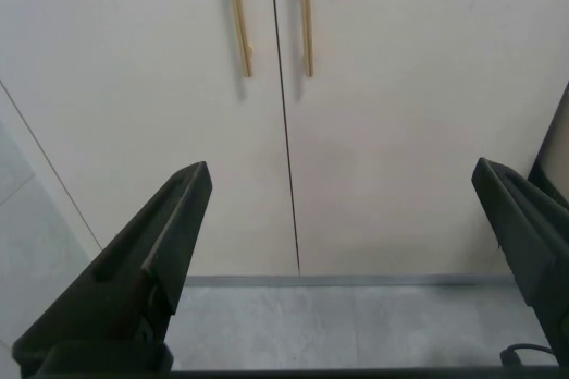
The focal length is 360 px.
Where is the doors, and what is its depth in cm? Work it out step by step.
Position in the image: (406, 149)
Endpoints: (288, 130), (545, 130)
Span in the image = 545 - 288 = 257 px
Physical span ~ 40.0 cm
Distance from the camera = focal length * physical span / span in the image = 360 * 40.0 / 257 = 56.0 cm
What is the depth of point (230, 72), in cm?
48.5
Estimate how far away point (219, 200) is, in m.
0.63
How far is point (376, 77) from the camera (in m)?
0.49
